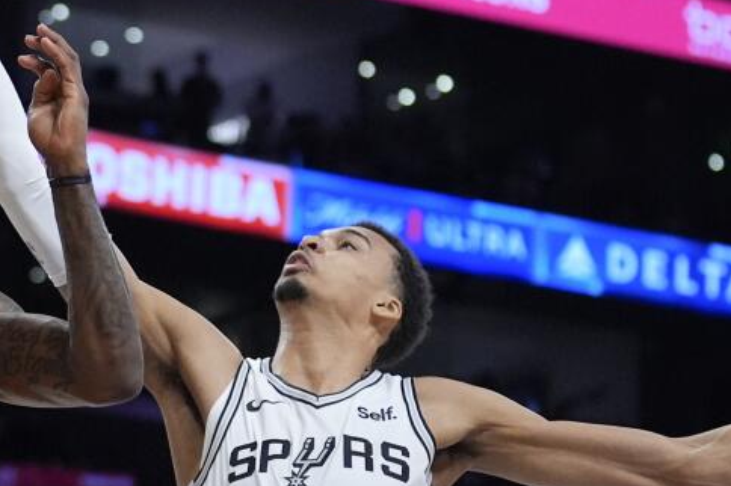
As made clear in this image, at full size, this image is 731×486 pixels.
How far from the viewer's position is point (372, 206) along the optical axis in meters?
21.3

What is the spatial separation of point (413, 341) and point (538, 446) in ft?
1.44

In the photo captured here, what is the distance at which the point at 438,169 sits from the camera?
877 inches

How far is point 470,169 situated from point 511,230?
0.88 meters

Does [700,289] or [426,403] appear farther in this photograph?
[700,289]

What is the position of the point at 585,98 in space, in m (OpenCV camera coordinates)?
(2.62, -1.72, 27.33)

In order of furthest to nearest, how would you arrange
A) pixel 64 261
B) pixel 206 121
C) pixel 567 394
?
pixel 567 394, pixel 206 121, pixel 64 261

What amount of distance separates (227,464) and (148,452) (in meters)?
19.4

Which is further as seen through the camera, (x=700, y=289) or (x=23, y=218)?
(x=700, y=289)

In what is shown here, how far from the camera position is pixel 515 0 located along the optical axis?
73.7 ft

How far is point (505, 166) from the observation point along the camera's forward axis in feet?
79.1

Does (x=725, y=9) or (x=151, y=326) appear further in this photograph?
(x=725, y=9)

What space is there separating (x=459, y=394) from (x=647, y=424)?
75.1 ft

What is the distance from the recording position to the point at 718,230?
23.7m

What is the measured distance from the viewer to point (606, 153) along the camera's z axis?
27.8 meters

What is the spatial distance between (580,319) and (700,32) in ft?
16.7

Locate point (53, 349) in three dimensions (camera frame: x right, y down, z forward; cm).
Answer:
(-57, 20, 415)

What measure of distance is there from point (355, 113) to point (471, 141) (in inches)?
80.8

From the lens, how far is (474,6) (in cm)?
2216

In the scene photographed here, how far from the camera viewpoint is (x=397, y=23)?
2624 centimetres

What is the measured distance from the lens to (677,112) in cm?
2724

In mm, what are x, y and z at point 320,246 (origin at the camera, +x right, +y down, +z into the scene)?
(-96, 8, 4883)

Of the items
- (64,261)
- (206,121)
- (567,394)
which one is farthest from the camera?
(567,394)
